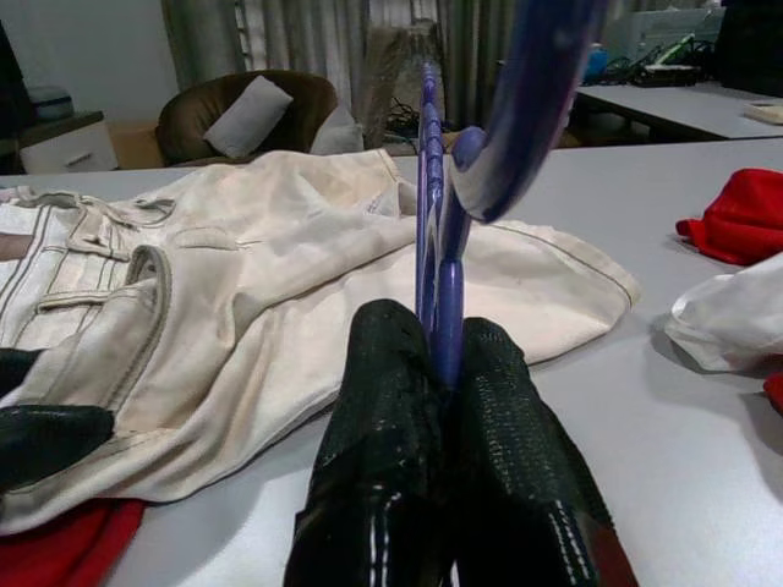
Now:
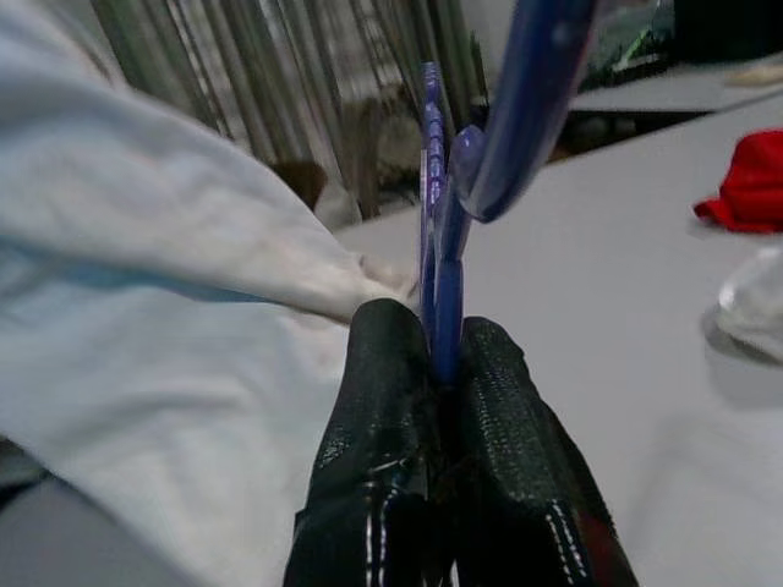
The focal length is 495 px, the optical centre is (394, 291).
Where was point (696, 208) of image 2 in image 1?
[679, 225]
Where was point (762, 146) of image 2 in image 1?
[754, 183]
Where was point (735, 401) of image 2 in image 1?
[657, 394]
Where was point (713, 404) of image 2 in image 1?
[639, 392]
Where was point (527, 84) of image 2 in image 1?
on the gripper
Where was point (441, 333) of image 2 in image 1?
on the gripper
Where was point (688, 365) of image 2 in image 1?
[628, 356]
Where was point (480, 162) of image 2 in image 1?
on the gripper
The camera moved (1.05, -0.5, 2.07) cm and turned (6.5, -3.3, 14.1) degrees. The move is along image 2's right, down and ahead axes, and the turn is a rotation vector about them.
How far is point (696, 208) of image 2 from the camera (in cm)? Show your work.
Match in image 1: (679, 225)
Lens distortion: small
Without the rotation = (679, 225) rotated by (-6.5, 3.3, -14.1) degrees = (694, 208)
Parallax in x = 694 − 696 = -2 px, too small to triangulate
Depth ≈ 40.1 cm
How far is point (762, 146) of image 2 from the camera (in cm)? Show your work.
Match in image 1: (754, 183)
Lens distortion: small
Without the rotation = (754, 183) rotated by (-6.5, 3.3, -14.1) degrees = (757, 148)
Parallax in x = 757 − 762 = -5 px, too small to triangulate
Depth ≈ 38.1 cm
